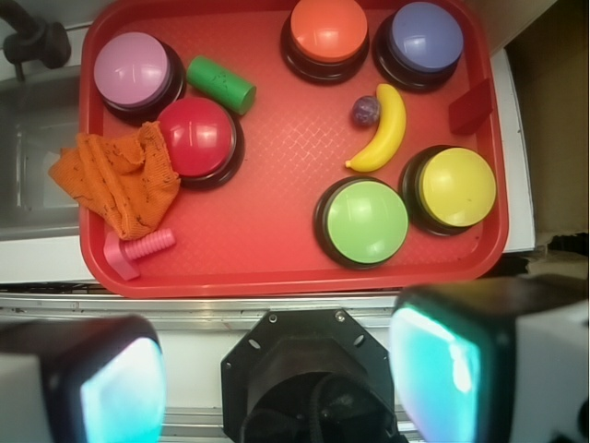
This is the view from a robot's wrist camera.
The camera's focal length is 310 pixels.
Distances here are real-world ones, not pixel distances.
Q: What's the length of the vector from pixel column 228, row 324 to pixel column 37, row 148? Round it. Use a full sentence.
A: The actual distance between pixel column 228, row 324 and pixel column 37, row 148 is close to 11 inches.
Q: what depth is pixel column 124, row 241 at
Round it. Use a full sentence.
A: In camera coordinates, pixel column 124, row 241 has a depth of 11 inches.
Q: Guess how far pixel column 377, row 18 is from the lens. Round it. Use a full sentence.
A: The camera is separated from pixel column 377, row 18 by 12 inches.
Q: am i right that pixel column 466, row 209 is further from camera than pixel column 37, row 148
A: No.
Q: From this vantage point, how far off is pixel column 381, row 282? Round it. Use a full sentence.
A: Pixel column 381, row 282 has a depth from the camera of 11 inches.
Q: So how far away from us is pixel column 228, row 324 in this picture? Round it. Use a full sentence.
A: From the viewpoint of this photo, pixel column 228, row 324 is 11 inches away.
